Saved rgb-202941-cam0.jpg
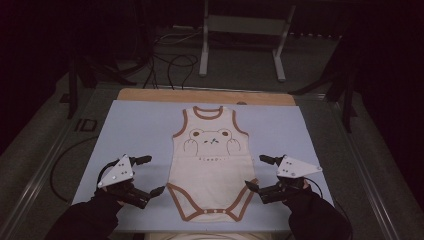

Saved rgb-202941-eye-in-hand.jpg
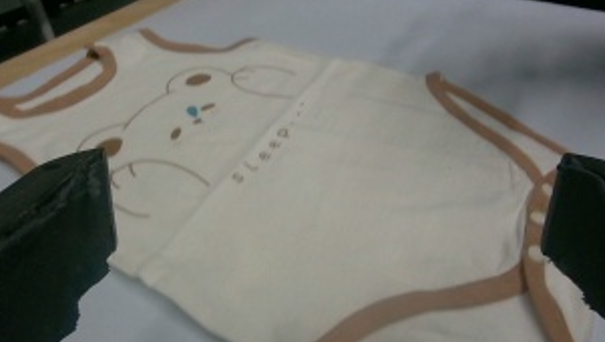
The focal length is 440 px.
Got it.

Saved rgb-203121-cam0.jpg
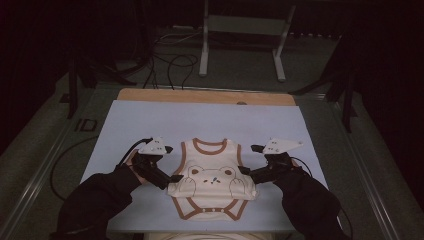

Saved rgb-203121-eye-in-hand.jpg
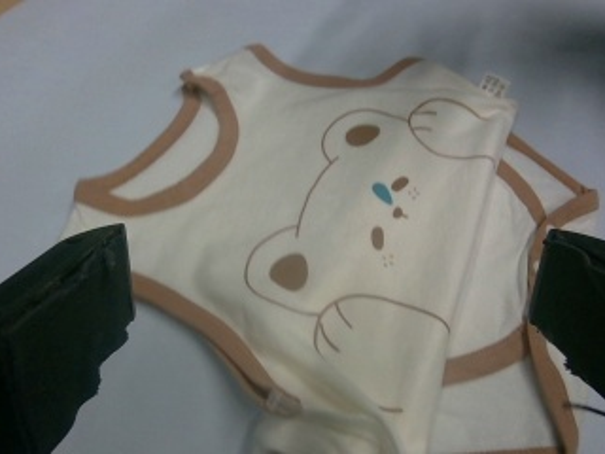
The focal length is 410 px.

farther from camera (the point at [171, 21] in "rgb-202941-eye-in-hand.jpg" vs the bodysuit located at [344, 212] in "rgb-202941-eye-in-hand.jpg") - The point at [171, 21] in "rgb-202941-eye-in-hand.jpg"
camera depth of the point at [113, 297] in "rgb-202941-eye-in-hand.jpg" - 23 cm
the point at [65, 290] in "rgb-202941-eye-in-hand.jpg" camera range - 7 cm
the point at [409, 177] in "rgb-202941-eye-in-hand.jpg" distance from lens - 29 cm
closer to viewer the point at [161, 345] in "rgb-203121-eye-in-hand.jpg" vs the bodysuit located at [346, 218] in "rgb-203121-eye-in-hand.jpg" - The point at [161, 345] in "rgb-203121-eye-in-hand.jpg"
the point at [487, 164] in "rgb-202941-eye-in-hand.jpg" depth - 30 cm
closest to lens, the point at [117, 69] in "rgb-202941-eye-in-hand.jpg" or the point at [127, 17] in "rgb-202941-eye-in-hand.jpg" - The point at [117, 69] in "rgb-202941-eye-in-hand.jpg"
